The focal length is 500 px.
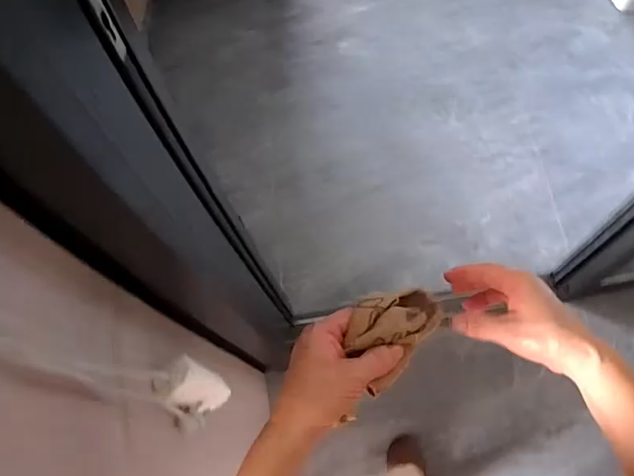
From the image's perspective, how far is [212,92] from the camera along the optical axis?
1.532 m

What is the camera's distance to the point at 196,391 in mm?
596

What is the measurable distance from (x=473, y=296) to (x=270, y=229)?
94.1 centimetres

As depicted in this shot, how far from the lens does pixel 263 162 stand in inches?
56.63

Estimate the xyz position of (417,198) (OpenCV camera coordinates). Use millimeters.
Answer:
(272, -108, 1343)

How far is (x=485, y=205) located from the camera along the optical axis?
1.305 metres

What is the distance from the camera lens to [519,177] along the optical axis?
132.6 cm

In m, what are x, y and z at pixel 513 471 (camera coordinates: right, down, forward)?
(0.477, 0.582, 1.079)

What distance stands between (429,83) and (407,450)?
3.459ft

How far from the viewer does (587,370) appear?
0.323 meters

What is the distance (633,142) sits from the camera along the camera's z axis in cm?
129.5

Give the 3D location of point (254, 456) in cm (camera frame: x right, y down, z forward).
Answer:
(-4.9, 15.5, 33.5)

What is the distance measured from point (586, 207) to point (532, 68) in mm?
485

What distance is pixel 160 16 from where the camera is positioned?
160.5 cm

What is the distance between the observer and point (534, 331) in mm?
344
